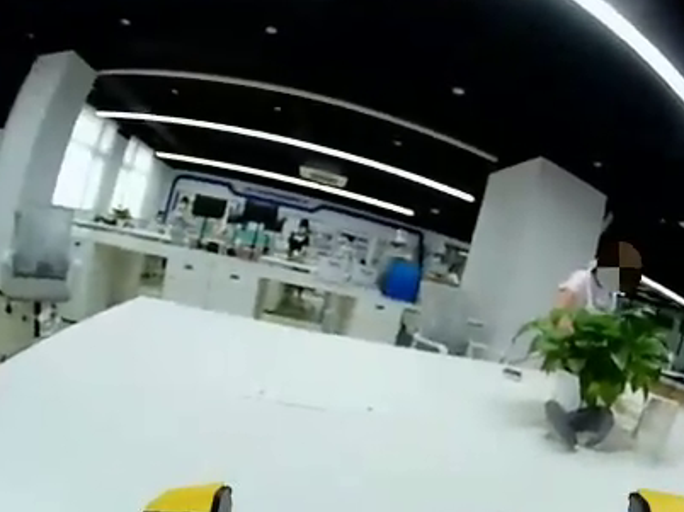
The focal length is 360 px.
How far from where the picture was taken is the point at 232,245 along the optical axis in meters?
3.192

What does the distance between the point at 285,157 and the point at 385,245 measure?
4.388ft

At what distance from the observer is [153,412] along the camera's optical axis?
44.5 cm

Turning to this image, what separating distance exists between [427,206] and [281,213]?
4.831ft

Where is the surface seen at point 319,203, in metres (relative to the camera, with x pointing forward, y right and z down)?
(3.603, -0.242, -0.527)

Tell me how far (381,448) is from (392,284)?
1.958 meters

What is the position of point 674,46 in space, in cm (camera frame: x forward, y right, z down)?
(81.7, 124.4, -98.0)

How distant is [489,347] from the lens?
194.7 cm

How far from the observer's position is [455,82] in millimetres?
1762

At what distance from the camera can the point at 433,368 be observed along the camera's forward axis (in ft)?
3.221

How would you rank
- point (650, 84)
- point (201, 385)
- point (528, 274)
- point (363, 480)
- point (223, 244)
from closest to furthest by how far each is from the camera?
point (363, 480) → point (201, 385) → point (650, 84) → point (528, 274) → point (223, 244)

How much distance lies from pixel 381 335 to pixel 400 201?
1789 millimetres

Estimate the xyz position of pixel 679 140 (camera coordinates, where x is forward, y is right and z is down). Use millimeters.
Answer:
(1257, 1761, -758)

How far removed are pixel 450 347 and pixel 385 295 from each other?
0.602 m

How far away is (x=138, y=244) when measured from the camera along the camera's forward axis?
1.881m

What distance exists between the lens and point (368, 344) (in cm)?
110.1

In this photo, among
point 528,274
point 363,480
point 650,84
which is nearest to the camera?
point 363,480

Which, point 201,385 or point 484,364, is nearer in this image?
point 201,385

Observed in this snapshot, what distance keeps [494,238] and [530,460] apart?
6.541 ft

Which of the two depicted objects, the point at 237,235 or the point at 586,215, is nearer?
the point at 586,215

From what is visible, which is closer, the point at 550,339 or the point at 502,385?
the point at 550,339

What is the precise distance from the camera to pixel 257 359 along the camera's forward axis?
2.520ft

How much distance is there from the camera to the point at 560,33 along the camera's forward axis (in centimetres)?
111.7
